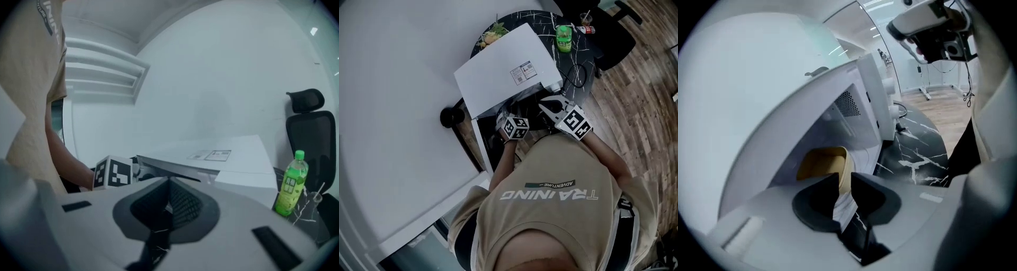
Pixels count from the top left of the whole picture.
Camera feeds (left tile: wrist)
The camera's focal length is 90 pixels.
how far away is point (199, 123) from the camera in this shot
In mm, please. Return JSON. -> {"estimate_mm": 780}
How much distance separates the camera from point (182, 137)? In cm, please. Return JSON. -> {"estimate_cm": 92.0}
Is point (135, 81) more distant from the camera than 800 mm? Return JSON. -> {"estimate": true}
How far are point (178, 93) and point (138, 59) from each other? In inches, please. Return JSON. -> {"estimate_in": 29.4}
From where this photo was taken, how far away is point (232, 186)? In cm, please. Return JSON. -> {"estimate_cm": 8.9}
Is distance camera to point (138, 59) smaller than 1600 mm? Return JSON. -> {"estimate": true}
